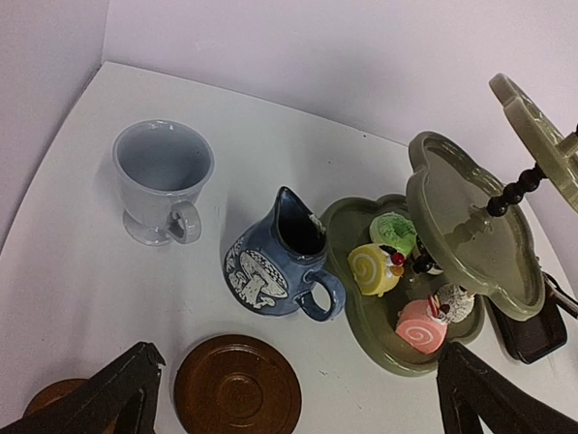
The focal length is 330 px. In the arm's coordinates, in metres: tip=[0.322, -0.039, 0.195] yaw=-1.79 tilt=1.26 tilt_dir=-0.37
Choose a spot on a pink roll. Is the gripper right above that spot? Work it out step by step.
Pink roll: pixel (421, 328)
Spot straight below the gripper: (200, 415)
Gap right in the picture ≈ 0.218 m
Gap up in the picture ≈ 0.100 m
Picture right, in the arm's axes = (cos(yaw), sin(yaw)) = (cos(-1.79), sin(-1.79)) = (-0.217, -0.976)
Picture up, in the arm's axes = (-sin(yaw), cos(yaw)) = (0.976, -0.217)
Move = gap right × picture right + gap up × picture up = 0.218 × (-0.217, -0.976) + 0.100 × (0.976, -0.217) = (0.050, -0.234) m
New position = tip + move = (0.322, -0.039) + (0.050, -0.234) = (0.372, -0.273) m
Distance to move = √(0.050² + (-0.234)²) = 0.239 m
Lined up (within 0.02 m)? 0.239 ≥ 0.02, so no
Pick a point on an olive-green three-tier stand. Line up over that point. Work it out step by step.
Olive-green three-tier stand: pixel (455, 216)
Spot straight below the gripper: (200, 415)
Gap right in the picture ≈ 0.198 m
Gap up in the picture ≈ 0.176 m
Picture right, in the arm's axes = (cos(yaw), sin(yaw)) = (cos(-1.79), sin(-1.79)) = (-0.217, -0.976)
Picture up, in the arm's axes = (-sin(yaw), cos(yaw)) = (0.976, -0.217)
Move = gap right × picture right + gap up × picture up = 0.198 × (-0.217, -0.976) + 0.176 × (0.976, -0.217) = (0.129, -0.231) m
New position = tip + move = (0.322, -0.039) + (0.129, -0.231) = (0.451, -0.270) m
Distance to move = √(0.129² + (-0.231)²) = 0.265 m
Lined up before the move (within 0.02 m)? 0.265 ≥ 0.02, so no
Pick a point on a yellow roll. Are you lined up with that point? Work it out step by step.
Yellow roll: pixel (375, 268)
Spot straight below the gripper: (200, 415)
Gap right in the picture ≈ 0.161 m
Gap up in the picture ≈ 0.164 m
Picture right, in the arm's axes = (cos(yaw), sin(yaw)) = (cos(-1.79), sin(-1.79)) = (-0.217, -0.976)
Picture up, in the arm's axes = (-sin(yaw), cos(yaw)) = (0.976, -0.217)
Move = gap right × picture right + gap up × picture up = 0.161 × (-0.217, -0.976) + 0.164 × (0.976, -0.217) = (0.125, -0.193) m
New position = tip + move = (0.322, -0.039) + (0.125, -0.193) = (0.447, -0.232) m
Distance to move = √(0.125² + (-0.193)²) = 0.230 m
Lined up (within 0.02 m)? 0.230 ≥ 0.02, so no
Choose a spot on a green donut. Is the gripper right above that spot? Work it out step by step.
Green donut: pixel (392, 232)
Spot straight below the gripper: (200, 415)
Gap right in the picture ≈ 0.201 m
Gap up in the picture ≈ 0.230 m
Picture right, in the arm's axes = (cos(yaw), sin(yaw)) = (cos(-1.79), sin(-1.79)) = (-0.217, -0.976)
Picture up, in the arm's axes = (-sin(yaw), cos(yaw)) = (0.976, -0.217)
Move = gap right × picture right + gap up × picture up = 0.201 × (-0.217, -0.976) + 0.230 × (0.976, -0.217) = (0.181, -0.246) m
New position = tip + move = (0.322, -0.039) + (0.181, -0.246) = (0.503, -0.285) m
Distance to move = √(0.181² + (-0.246)²) = 0.305 m
Lined up (within 0.02 m)? 0.305 ≥ 0.02, so no
